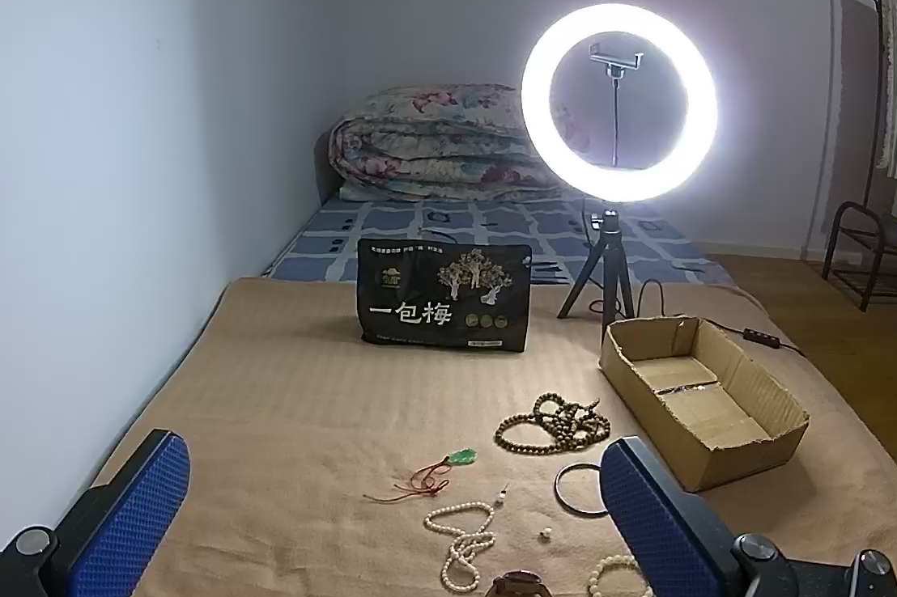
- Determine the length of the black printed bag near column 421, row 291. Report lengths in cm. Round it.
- It comes to about 24 centimeters.
